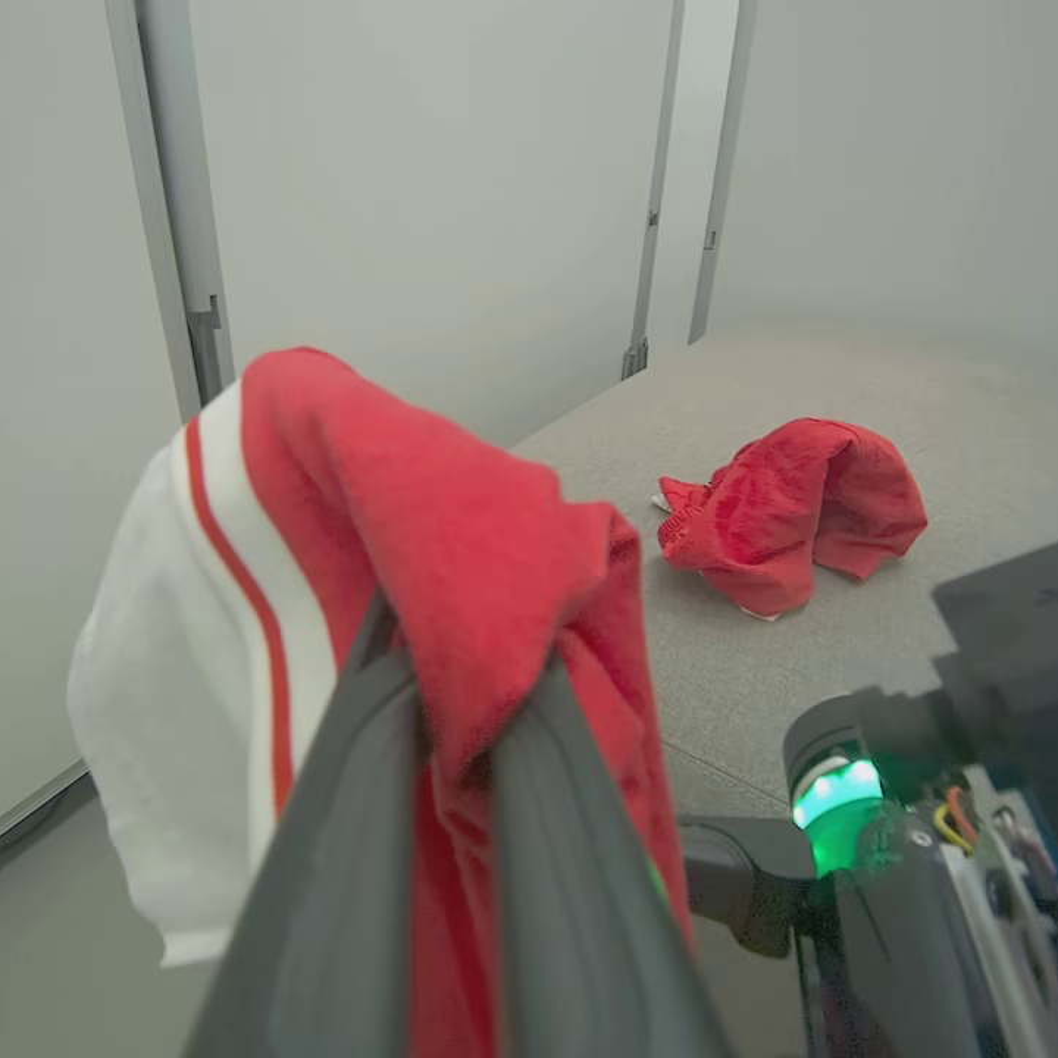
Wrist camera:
- the cloth at (811,501) breadth: 4 inches.
- the cloth at (811,501) actual length: 7 inches.
